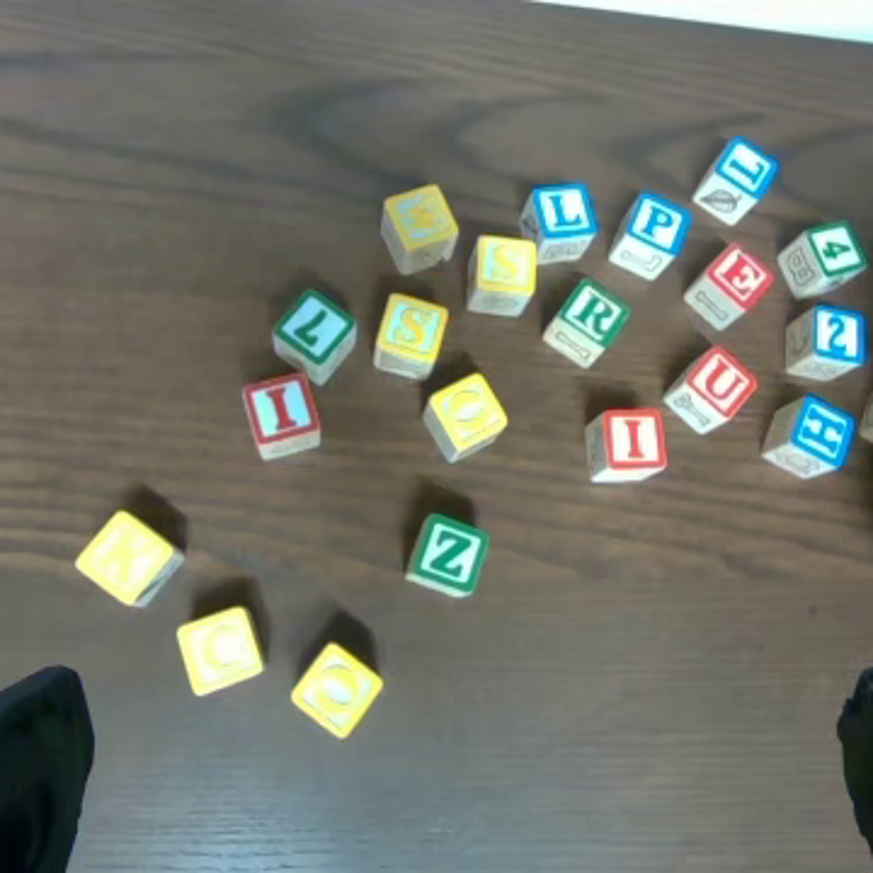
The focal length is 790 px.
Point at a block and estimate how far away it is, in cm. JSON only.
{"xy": [624, 435], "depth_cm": 38.9}
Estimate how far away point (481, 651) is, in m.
0.38
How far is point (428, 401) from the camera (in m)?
0.41
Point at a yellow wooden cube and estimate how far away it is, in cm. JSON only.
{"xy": [219, 643], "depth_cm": 33.5}
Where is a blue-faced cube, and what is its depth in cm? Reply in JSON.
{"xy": [740, 173], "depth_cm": 43.9}
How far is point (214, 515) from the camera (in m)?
0.38
